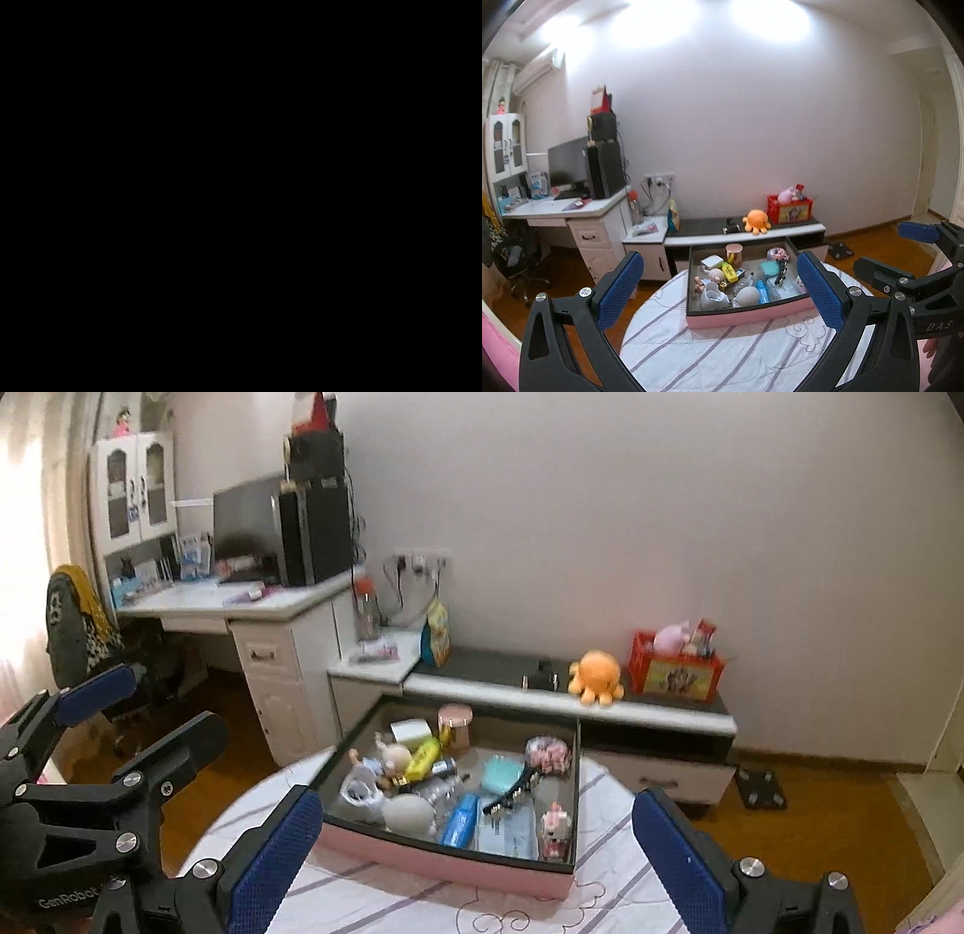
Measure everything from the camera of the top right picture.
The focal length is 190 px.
**Question:** From the camera, how far is the spot at pixel column 852, row 282?
**Answer:** 13.7 inches

**Question:** From the camera, how far is the white desk at column 566, row 214?
**Answer:** 34.2 inches

**Question:** From the camera, how far is the pink box at column 747, row 314?
**Answer:** 11.4 inches

**Question:** From the camera, how far is the rose-gold jar at column 734, row 251?
**Answer:** 18.4 inches

**Question:** From the camera, how far is the low cabinet at column 744, row 232?
**Answer:** 49.4 inches

**Question:** From the camera, how far is the spot at pixel column 823, row 152?
**Answer:** 55.9 inches

**Question:** Can you tell how far the red crate at column 789, row 208 is from the camera?
**Answer:** 51.8 inches

**Question:** How far away does the teal case at column 768, row 269 sit from the point where this was shot?
**Answer:** 16.1 inches

